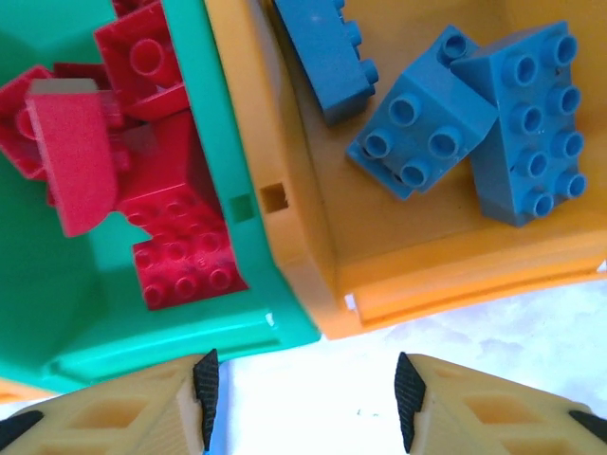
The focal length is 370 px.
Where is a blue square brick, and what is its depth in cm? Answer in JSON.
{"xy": [429, 122], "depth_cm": 11.5}
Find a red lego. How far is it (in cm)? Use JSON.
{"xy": [136, 46], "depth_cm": 13.5}
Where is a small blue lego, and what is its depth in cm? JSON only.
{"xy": [325, 42], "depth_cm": 12.8}
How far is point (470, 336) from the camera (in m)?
0.172
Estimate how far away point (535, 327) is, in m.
0.168
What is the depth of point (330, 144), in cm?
16.8
